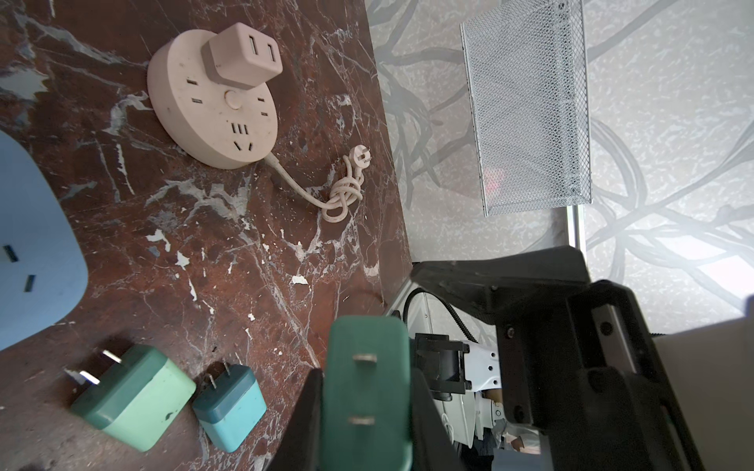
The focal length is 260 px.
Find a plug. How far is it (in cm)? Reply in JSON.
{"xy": [132, 403], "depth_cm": 15.5}
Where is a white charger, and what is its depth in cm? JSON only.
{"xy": [208, 72], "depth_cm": 21.1}
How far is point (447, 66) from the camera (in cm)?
60.2
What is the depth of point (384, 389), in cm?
7.7
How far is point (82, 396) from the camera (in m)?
0.151
